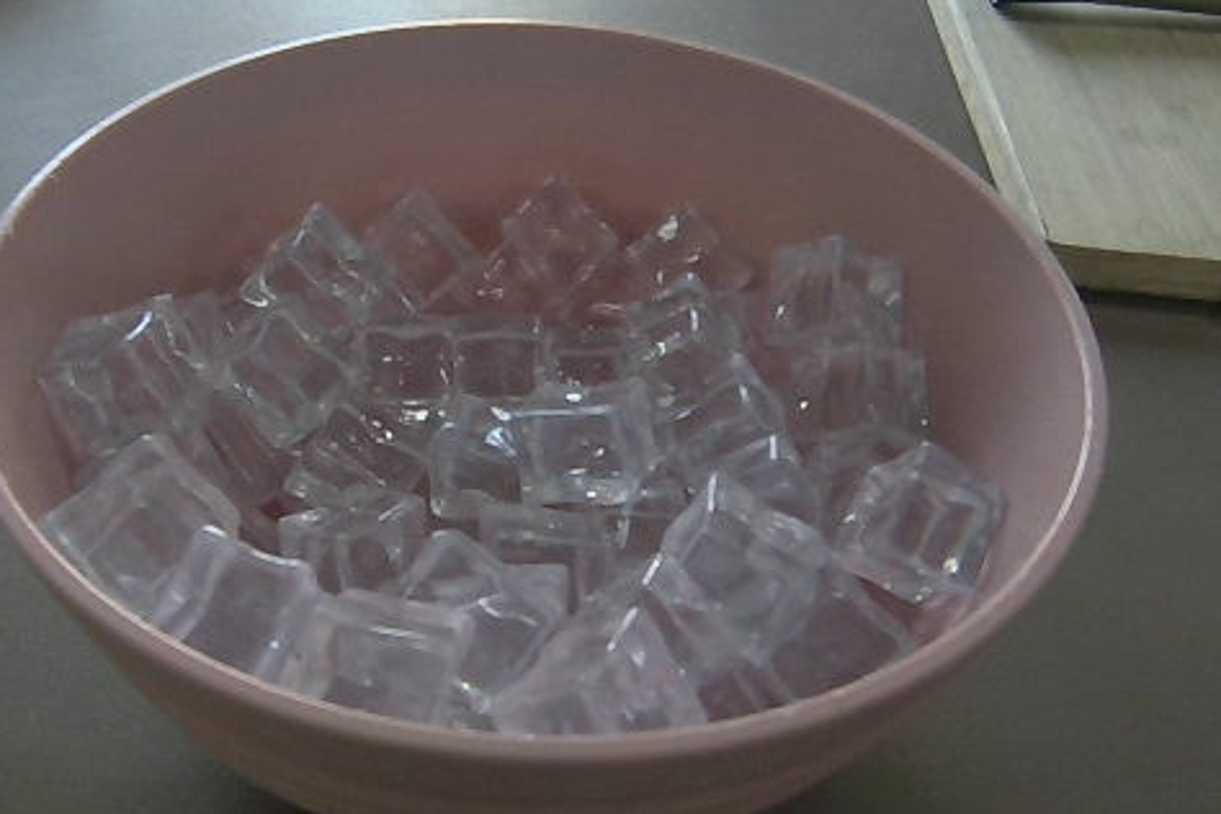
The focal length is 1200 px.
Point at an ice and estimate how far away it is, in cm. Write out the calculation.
Location: (923, 519)
Endpoints: (858, 491), (985, 555)
Size in the image = √((985 − 858)² + (555 − 491)²) = 142 px
Physical size ≈ 2.6 cm
Depth = focal length × physical size ÷ size in the image = 1200 × 2.6 ÷ 142 = 22.0 cm
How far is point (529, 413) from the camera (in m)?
0.265
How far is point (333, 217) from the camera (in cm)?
29.2
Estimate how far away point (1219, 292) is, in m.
0.376
